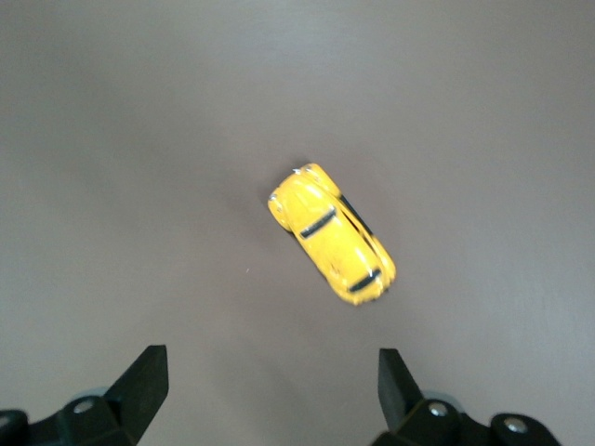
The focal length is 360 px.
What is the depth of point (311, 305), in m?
0.277
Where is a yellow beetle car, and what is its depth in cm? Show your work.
Pixel: (310, 208)
Edges: (286, 178), (381, 294)
Size in the image = sqrt((381 - 286)^2 + (294 - 178)^2) = 150 px
True size ≈ 10.5 cm
Depth = focal length * true size / size in the image = 360 * 10.5 / 150 = 25.2 cm
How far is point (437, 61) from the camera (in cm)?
24.3
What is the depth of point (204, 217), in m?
0.275
